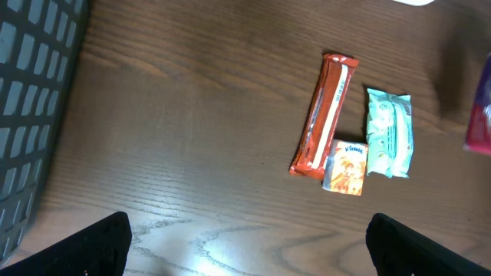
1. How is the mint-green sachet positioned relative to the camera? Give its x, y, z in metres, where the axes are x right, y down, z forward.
[0.196, -0.023, 0.342]
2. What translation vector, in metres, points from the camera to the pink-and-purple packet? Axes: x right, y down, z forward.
[0.311, 0.000, 0.332]
